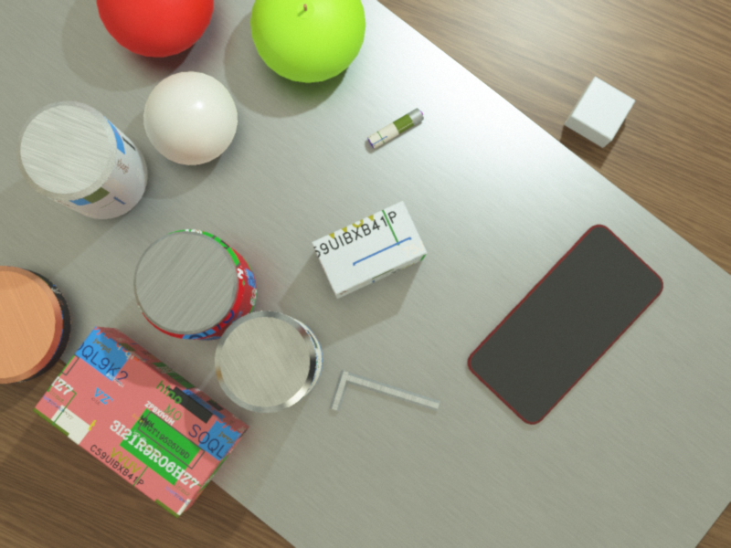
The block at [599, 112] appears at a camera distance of 88.7 cm.
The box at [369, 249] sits 84.8 cm from the camera.
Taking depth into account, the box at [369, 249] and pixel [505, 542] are 24.3 cm apart.
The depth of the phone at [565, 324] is 90.1 cm.
